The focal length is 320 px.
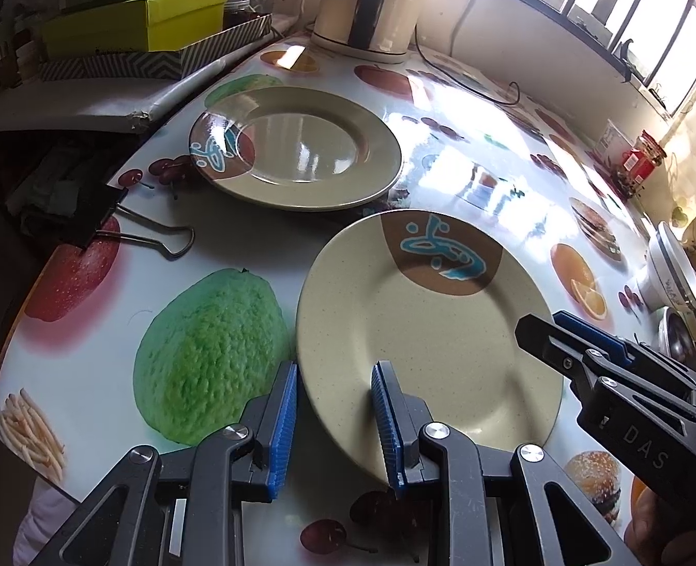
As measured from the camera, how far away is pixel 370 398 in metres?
0.119

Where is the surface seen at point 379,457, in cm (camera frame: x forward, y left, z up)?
(10.4, -1.2, -6.4)

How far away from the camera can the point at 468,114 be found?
1.090 ft

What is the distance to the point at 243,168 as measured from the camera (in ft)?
0.587

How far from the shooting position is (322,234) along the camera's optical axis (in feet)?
0.595

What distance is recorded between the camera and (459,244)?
6.74 inches

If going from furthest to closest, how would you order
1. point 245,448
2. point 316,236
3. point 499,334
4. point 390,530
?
point 316,236, point 499,334, point 390,530, point 245,448

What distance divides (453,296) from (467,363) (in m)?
0.036

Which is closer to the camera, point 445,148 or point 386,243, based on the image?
point 386,243

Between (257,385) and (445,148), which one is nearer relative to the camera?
(257,385)

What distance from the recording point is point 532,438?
12.1 cm

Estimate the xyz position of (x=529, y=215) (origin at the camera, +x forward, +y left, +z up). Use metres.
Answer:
(0.250, -0.164, 0.061)

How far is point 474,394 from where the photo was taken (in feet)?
0.444

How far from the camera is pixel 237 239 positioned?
0.167 metres

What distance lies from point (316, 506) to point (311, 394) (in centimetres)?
5.4

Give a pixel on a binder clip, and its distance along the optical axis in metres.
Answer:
(96, 217), 0.150 metres

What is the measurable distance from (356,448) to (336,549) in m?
0.054

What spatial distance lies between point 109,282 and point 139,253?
2.4 cm
